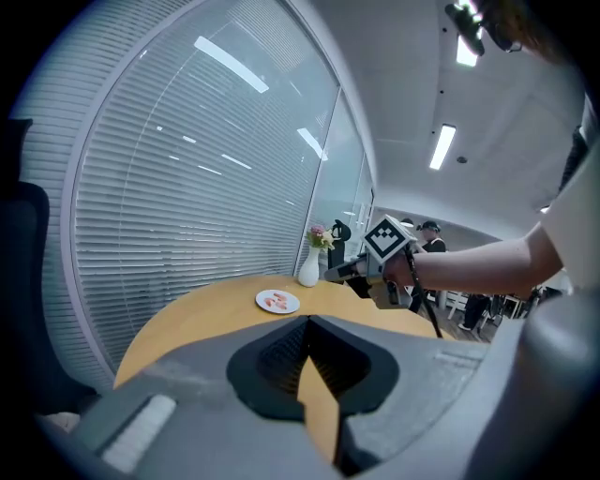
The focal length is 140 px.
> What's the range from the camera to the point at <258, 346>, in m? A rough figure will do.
0.06 meters
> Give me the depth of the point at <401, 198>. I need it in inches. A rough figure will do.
127 inches
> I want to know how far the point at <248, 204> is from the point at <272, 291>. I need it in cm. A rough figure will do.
38 centimeters
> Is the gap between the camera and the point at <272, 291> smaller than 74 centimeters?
yep
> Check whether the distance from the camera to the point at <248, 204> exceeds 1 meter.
nope
